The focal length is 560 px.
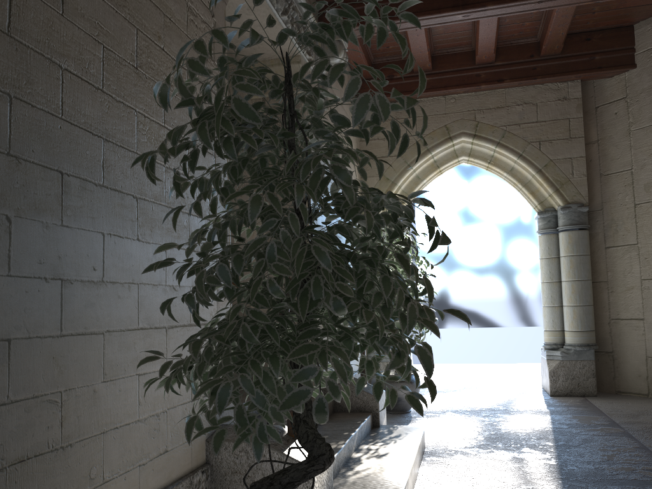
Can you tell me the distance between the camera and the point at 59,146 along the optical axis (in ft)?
4.66

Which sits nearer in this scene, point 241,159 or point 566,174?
point 241,159

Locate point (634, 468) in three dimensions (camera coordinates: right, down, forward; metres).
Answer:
(1.58, 1.01, 2.89)

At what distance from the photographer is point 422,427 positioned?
4021 millimetres

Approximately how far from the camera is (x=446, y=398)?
522 cm

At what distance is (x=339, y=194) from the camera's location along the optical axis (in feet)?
4.01

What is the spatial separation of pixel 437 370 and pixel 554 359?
2.47m

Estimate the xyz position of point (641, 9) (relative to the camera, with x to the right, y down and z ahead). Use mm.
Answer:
(2698, -2232, 4824)

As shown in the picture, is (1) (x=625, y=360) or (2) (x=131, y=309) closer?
(2) (x=131, y=309)

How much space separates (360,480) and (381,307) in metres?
1.45

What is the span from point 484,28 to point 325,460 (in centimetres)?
438

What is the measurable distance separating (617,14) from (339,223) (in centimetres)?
469

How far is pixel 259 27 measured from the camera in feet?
10.9

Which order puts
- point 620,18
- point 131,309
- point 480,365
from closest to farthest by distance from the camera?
point 131,309 < point 620,18 < point 480,365

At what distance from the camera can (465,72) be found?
542cm

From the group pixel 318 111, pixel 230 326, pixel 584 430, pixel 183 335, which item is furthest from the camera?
pixel 584 430

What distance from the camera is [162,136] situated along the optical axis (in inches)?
75.4

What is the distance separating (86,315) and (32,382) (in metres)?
0.25

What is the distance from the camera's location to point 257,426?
1.14 metres

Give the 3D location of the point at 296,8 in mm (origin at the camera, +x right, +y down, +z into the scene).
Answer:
(-186, -1647, 3543)

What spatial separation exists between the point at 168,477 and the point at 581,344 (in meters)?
4.34

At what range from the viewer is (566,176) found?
5280 mm

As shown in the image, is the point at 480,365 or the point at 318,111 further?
the point at 480,365
